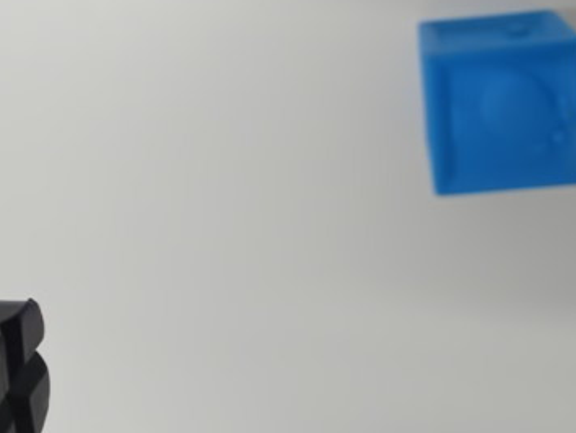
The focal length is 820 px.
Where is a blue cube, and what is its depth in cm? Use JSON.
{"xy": [503, 75], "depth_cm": 28.4}
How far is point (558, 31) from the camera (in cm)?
29.2
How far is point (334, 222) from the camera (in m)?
0.349
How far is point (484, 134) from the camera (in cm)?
28.9
